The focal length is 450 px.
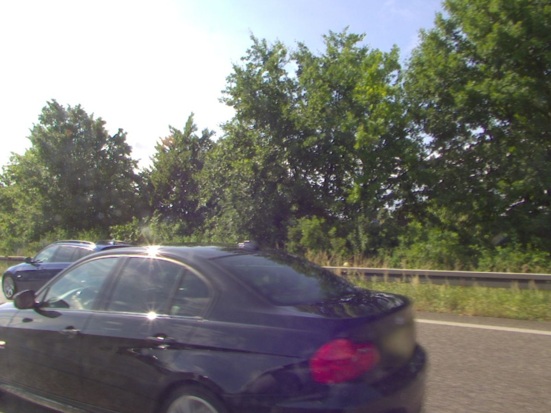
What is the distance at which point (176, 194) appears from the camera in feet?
68.8

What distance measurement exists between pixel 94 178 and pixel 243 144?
8.83 m

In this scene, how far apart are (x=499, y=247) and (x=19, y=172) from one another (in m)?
25.6

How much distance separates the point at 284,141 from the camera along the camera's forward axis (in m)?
19.0

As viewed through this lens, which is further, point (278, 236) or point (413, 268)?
point (278, 236)

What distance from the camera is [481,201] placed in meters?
13.2

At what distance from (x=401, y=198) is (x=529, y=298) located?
31.3ft

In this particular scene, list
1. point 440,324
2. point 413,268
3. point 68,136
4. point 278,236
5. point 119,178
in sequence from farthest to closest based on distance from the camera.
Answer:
point 119,178 > point 68,136 > point 278,236 > point 440,324 > point 413,268

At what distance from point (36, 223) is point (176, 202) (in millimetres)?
7952

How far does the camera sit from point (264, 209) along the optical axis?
16522mm

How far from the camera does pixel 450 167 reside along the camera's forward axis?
14.2 metres

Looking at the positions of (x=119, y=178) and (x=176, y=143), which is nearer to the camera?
(x=176, y=143)

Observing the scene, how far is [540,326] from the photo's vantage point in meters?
8.07

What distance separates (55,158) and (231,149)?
10.9 m

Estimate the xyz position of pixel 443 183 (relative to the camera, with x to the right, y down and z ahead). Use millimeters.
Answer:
(4997, -628, 13853)

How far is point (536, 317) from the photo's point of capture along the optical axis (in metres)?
8.51

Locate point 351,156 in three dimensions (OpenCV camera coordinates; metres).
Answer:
(2.53, -1.60, 15.48)

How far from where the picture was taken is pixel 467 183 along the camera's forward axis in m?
13.4

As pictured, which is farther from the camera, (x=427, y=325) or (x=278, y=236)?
(x=278, y=236)

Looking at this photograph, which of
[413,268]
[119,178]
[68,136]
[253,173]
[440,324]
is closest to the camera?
[413,268]

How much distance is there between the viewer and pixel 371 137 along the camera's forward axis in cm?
1386

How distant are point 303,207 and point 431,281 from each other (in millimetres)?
7995

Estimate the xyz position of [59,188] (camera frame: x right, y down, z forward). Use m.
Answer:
(-11.96, -0.97, 24.50)
